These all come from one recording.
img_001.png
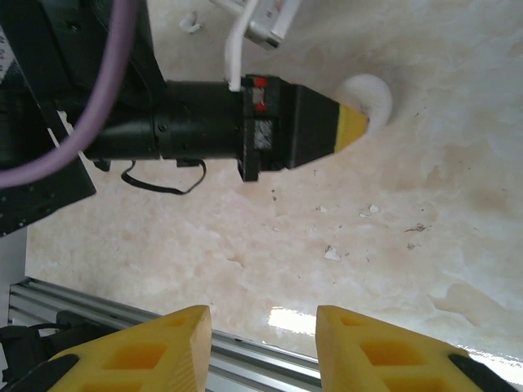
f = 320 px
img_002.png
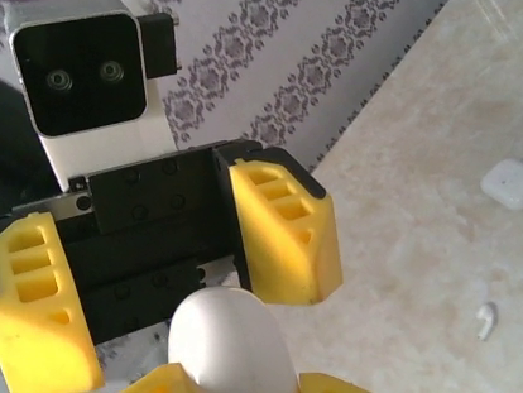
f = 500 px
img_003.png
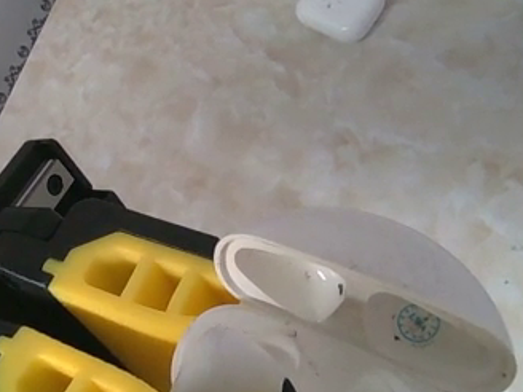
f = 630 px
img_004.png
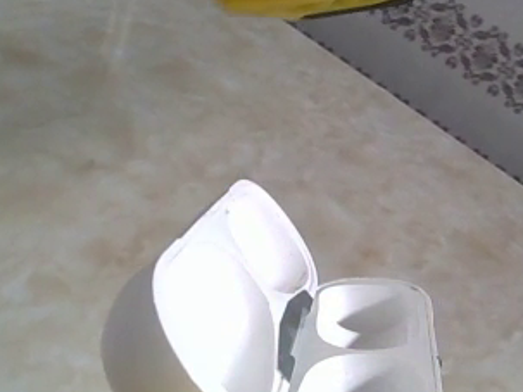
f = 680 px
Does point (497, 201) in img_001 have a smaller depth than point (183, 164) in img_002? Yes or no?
no

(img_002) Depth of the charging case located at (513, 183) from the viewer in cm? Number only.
49

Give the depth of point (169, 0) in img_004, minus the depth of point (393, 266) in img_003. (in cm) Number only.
64

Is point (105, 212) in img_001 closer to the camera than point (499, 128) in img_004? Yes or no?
yes

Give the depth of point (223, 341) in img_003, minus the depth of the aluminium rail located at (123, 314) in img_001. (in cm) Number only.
-37

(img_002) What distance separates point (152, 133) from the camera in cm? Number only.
20

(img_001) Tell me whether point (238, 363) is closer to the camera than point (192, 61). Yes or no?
yes

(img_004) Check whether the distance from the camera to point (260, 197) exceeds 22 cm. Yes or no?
no

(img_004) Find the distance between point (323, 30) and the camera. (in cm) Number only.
86

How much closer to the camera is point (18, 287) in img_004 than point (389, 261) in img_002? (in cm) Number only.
18

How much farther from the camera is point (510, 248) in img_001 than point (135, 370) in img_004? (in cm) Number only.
16

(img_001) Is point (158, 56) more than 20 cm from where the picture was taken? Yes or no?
yes

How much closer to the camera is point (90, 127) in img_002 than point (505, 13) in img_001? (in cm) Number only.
5

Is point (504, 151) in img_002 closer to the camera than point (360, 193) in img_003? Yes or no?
no

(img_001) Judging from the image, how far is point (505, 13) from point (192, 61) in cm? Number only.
33

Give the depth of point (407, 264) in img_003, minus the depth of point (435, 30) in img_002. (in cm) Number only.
-68

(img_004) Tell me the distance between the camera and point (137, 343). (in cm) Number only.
7

